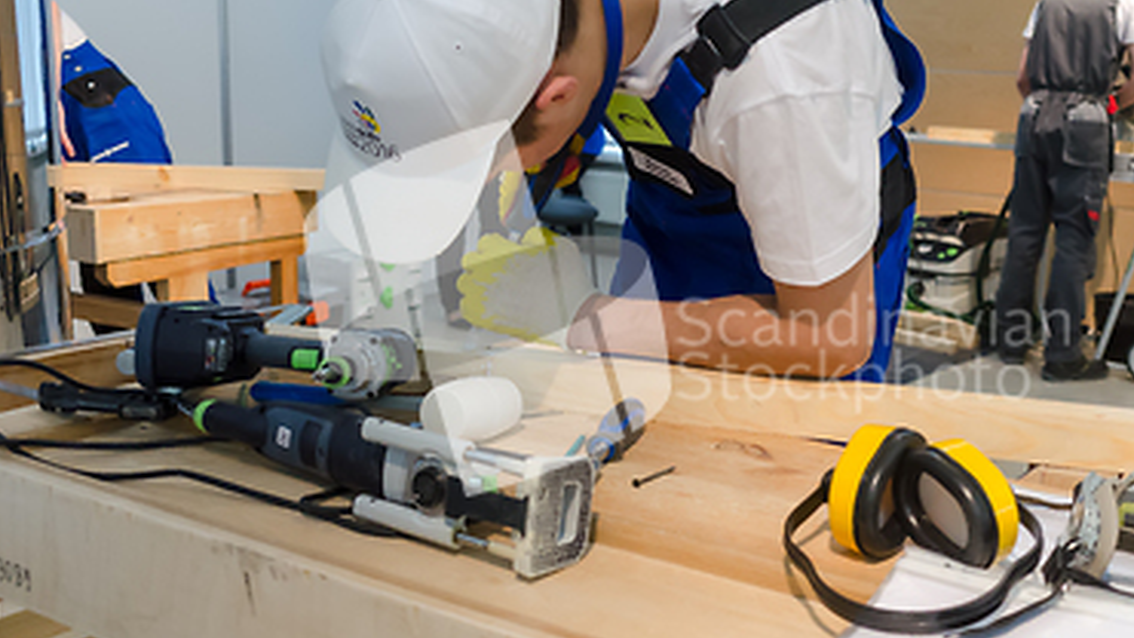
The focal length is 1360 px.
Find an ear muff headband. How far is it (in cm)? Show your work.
Pixel: (887, 526)
Opposite edges: (804, 501), (1043, 550)
Apparent size = √((1043 − 804)² + (550 − 501)²) = 244 px
Real size ≈ 18.7 cm
Distance = focal length × real size ÷ apparent size = 1360 × 18.7 ÷ 244 = 104.2 cm
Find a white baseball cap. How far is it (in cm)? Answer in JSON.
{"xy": [427, 87], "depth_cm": 122.3}
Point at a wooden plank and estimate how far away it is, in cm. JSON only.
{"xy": [991, 424], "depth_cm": 135.3}
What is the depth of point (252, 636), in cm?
101.5
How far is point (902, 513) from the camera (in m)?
1.067
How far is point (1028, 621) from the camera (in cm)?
95.1
